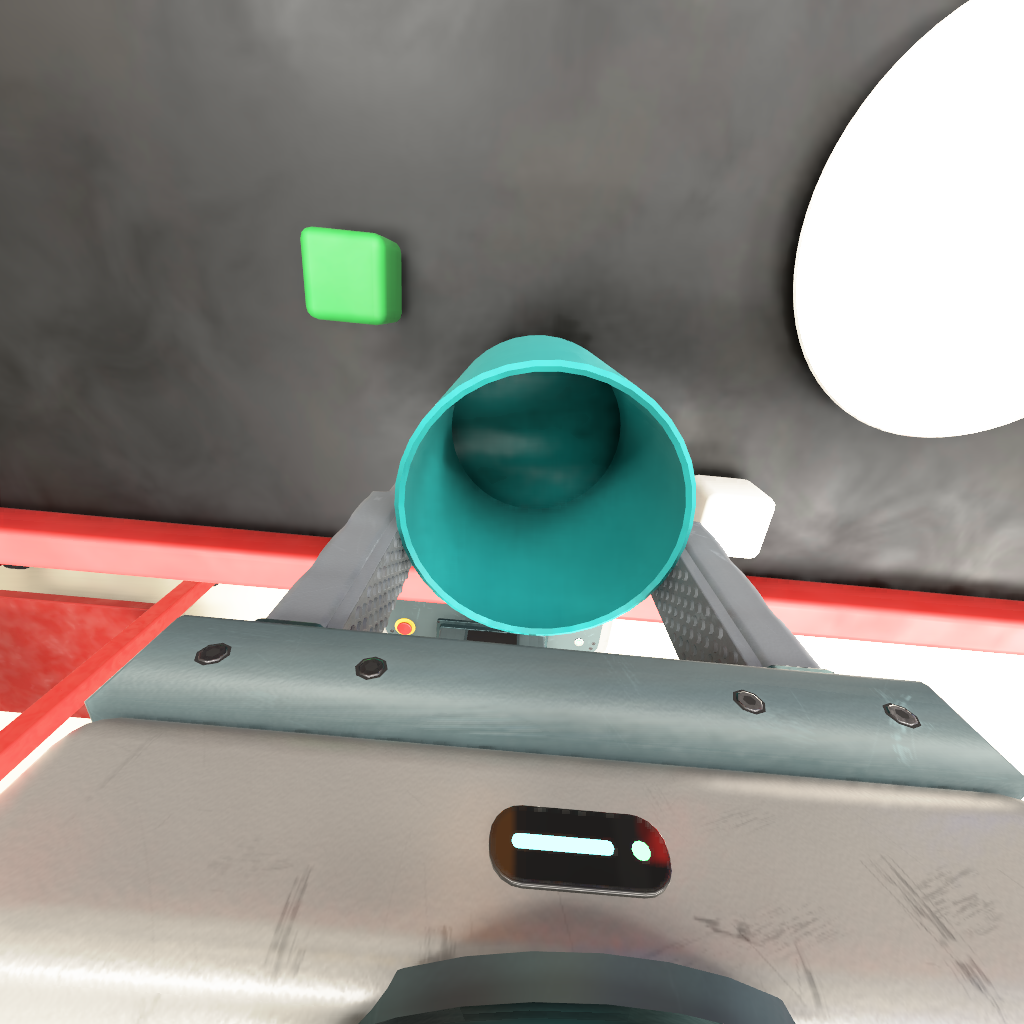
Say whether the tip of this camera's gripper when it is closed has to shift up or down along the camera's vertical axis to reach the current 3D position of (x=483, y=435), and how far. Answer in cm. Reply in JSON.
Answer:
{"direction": "up", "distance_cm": 2.7}

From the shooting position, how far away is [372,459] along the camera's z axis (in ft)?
0.878

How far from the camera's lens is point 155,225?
0.221 m

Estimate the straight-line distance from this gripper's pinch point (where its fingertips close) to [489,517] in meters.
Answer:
0.023

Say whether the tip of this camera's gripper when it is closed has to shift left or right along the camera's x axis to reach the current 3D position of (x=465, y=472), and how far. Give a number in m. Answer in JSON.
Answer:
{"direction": "left", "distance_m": 0.032}

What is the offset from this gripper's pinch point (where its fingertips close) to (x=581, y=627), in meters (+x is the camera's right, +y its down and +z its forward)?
(0.013, 0.046, -0.060)

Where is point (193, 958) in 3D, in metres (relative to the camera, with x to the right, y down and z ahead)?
(-0.027, 0.038, 0.039)

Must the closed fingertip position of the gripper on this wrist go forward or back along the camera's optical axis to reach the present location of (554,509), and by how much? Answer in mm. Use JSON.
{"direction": "forward", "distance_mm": 25}

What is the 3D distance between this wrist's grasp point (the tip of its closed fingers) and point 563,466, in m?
0.029

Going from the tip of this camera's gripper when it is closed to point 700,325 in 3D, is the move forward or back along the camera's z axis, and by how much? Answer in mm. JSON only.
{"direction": "forward", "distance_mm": 26}

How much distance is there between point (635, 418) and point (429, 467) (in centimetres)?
8.1

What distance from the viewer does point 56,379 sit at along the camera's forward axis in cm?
25.2

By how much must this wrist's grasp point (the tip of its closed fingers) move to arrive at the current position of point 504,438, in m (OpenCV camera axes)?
(-0.012, -0.026, 0.014)

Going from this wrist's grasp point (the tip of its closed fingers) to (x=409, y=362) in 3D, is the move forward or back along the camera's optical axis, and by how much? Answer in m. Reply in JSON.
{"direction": "forward", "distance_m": 0.037}

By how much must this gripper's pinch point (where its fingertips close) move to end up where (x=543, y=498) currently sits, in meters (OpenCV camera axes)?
(0.007, 0.002, 0.027)

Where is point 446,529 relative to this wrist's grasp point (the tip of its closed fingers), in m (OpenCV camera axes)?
(-0.033, 0.016, -0.036)

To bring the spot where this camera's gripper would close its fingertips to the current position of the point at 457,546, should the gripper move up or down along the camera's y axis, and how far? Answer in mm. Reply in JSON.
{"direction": "down", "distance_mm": 22}

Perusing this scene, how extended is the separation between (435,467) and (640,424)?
7.9 cm

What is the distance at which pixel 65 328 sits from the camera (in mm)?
241

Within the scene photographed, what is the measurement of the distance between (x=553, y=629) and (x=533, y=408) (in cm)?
10.9
